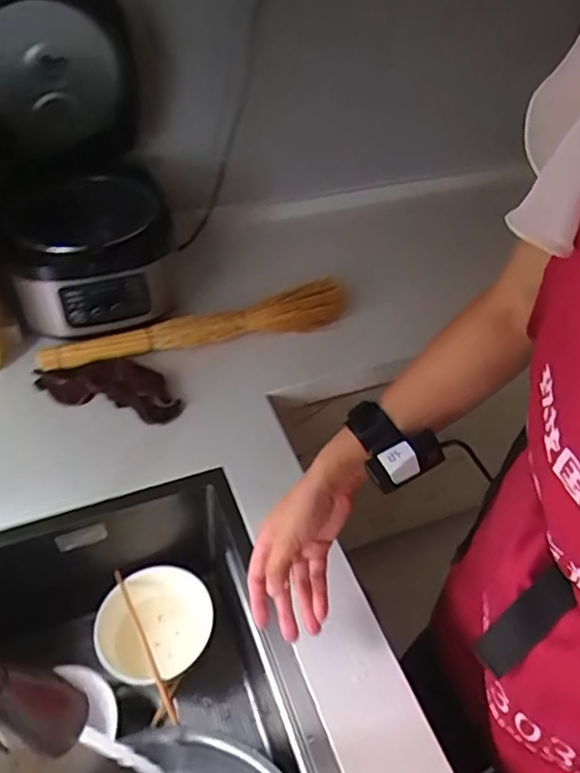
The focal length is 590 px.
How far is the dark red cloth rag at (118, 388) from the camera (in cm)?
87.0
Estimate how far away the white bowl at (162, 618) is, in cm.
79.9
